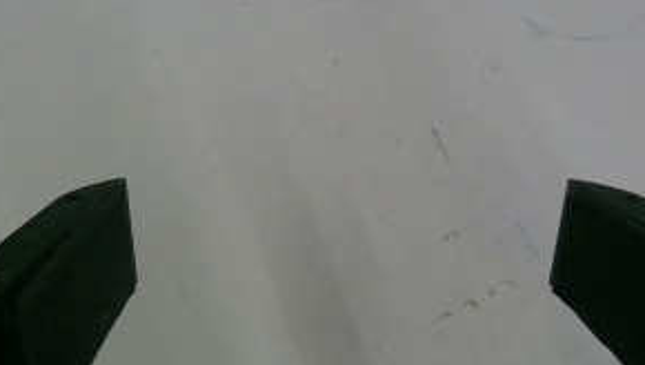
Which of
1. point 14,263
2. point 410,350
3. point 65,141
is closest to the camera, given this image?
point 14,263

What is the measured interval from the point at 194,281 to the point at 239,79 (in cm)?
9.3

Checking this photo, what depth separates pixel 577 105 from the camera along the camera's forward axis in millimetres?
217

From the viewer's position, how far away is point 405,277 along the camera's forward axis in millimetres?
199

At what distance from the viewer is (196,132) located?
0.215m

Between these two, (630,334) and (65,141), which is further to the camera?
(65,141)

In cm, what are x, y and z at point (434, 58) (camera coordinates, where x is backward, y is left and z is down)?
(-22.3, -5.1, -5.7)

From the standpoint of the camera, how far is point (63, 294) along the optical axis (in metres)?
0.069

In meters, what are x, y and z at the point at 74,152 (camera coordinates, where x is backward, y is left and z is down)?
(-0.213, 0.113, -0.014)

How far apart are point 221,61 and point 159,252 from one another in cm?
9.2

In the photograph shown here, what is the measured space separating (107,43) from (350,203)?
0.139 metres

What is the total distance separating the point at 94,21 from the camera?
229 millimetres

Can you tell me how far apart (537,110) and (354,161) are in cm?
8.4

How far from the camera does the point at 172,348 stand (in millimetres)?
192

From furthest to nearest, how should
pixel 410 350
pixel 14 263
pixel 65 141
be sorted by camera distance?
pixel 65 141
pixel 410 350
pixel 14 263

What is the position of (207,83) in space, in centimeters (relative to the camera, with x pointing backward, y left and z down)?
(-22.1, 5.3, -4.6)

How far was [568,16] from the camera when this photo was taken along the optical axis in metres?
0.228

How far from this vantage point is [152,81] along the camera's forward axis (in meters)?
0.221

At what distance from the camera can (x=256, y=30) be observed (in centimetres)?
22.7

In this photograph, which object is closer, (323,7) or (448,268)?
(448,268)

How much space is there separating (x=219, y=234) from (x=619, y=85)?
188 mm

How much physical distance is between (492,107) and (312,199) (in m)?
0.089

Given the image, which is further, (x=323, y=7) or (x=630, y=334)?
(x=323, y=7)
